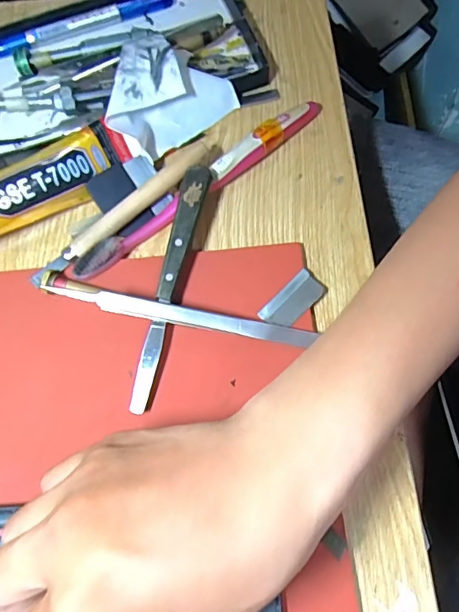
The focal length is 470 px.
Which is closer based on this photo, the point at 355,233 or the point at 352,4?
the point at 355,233

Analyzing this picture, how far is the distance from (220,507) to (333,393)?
0.199 feet

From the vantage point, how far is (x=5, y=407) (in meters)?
0.26

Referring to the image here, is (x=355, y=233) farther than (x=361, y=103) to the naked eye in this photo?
No

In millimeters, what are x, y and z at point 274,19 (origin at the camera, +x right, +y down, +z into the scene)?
(33, -206, 350)

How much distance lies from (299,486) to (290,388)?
0.132 feet

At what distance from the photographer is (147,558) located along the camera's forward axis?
0.490ft

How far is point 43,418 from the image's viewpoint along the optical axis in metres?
0.26

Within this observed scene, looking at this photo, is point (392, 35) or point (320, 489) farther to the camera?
point (392, 35)

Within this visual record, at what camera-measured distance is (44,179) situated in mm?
278

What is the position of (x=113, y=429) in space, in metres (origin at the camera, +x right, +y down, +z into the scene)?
(-0.062, 0.066, 0.250)

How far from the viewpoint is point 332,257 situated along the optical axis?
0.937 ft

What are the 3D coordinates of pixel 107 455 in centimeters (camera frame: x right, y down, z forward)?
(-4.7, 5.8, 18.3)

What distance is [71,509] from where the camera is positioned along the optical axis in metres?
0.16

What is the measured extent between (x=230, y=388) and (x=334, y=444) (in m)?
0.09

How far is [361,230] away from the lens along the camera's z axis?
0.29 m

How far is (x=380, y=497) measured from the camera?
235 millimetres

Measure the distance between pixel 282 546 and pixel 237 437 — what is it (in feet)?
0.14

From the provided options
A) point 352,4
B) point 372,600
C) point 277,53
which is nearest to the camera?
point 372,600

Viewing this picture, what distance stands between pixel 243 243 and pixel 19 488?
0.598ft

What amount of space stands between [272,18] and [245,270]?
0.20m

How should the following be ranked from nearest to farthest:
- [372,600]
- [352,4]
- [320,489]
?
[320,489]
[372,600]
[352,4]

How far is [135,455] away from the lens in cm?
18.2
